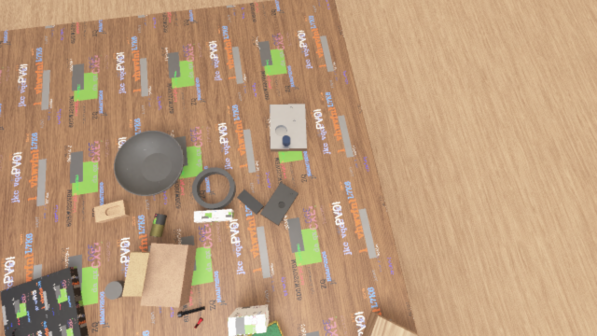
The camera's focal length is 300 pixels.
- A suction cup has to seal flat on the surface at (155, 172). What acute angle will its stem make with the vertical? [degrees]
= 0
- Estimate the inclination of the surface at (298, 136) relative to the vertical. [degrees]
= 90
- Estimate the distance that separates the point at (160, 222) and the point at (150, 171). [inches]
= 5.3
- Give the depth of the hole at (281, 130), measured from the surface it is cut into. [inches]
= 0.5
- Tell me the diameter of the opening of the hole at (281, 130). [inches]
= 1.2
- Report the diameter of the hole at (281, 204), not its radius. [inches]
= 0.6
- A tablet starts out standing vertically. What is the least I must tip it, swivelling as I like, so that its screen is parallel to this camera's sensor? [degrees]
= 75
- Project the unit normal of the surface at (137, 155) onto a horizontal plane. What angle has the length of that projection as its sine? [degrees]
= 30
